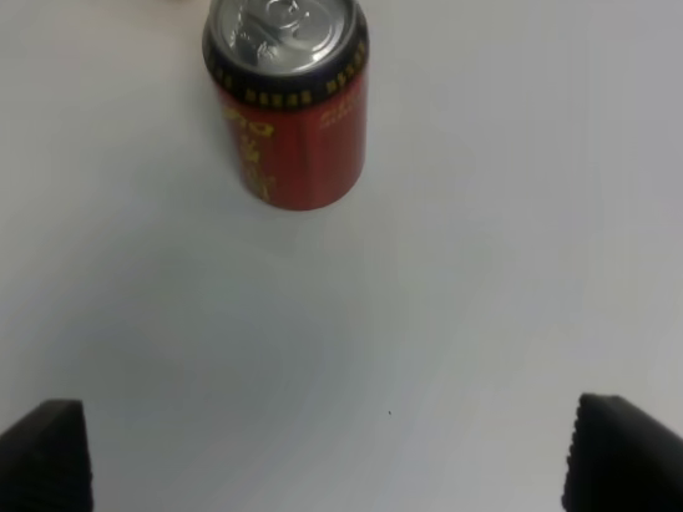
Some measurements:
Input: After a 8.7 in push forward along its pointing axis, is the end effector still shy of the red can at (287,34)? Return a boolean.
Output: false
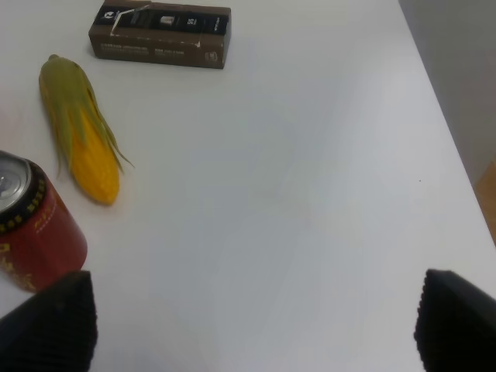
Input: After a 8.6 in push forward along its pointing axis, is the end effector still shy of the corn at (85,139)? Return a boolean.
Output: true
